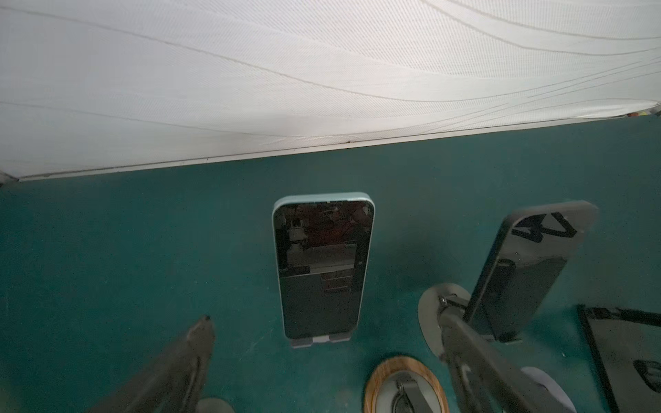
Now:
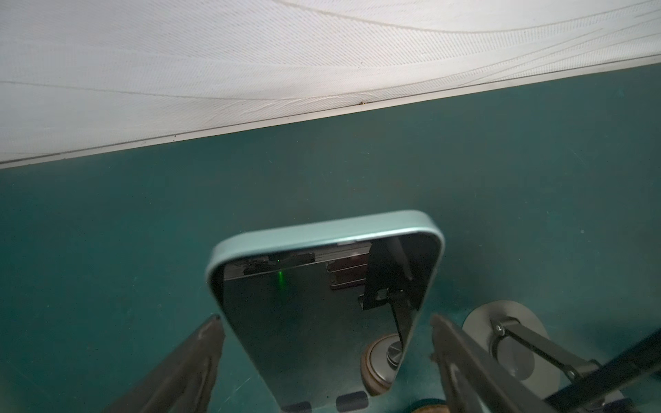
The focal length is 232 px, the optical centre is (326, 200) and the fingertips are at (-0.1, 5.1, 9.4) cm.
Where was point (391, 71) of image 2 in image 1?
[370, 122]
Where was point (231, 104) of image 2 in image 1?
[254, 138]
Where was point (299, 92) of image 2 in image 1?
[303, 132]
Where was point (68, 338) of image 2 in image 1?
[122, 305]
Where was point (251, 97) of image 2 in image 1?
[270, 134]
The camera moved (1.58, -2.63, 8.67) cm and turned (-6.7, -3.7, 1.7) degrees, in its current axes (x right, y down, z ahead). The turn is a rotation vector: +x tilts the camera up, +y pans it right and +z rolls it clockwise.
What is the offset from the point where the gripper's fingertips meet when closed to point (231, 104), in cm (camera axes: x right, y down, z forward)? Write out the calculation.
Same point in image 1: (254, 138)
Lens distortion: small
With the camera's turn undone = (254, 138) rotated by (6.7, 3.7, -1.7) degrees = (265, 111)
Parallax in x = 265 - 231 = 34 px
Pixels from centre = 265 - 326 = -61 px
Depth = (focal length * move right - pixels from centre * move ahead) / parallax = (232 * 1.58 - (-61) * 8.67) / 34 = (366.56 - (-528.87)) / 34 = 895.43 / 34 = 26.3 cm
Right of the camera: about -10.8 cm
Down from the camera: about -10.2 cm
Offset = (right, down, depth) - fingertips = (-10.8, -10.2, 26.3) - (-0.1, 5.1, 9.4) = (-10.7, -15.3, 16.9) cm
Would the fingertips close on that exact spot? no
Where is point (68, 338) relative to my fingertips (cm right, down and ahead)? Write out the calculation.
Same point in image 1: (122, 305)
Lens distortion: small
With the camera's turn undone = (122, 305) rotated by (6.7, 3.7, -1.7) degrees = (158, 275)
Parallax in x = 158 - 68 = 90 px
Pixels from centre = 158 - 326 = -168 px
Depth = (focal length * move right - pixels from centre * move ahead) / parallax = (232 * 1.58 - (-168) * 8.67) / 90 = (366.56 - (-1456.56)) / 90 = 1823.12 / 90 = 20.3 cm
Right of the camera: about -22.7 cm
Down from the camera: about 11.3 cm
Offset = (right, down, depth) - fingertips = (-22.7, 11.3, 20.3) - (-0.1, 5.1, 9.4) = (-22.6, 6.2, 10.9) cm
Would the fingertips close on that exact spot? no
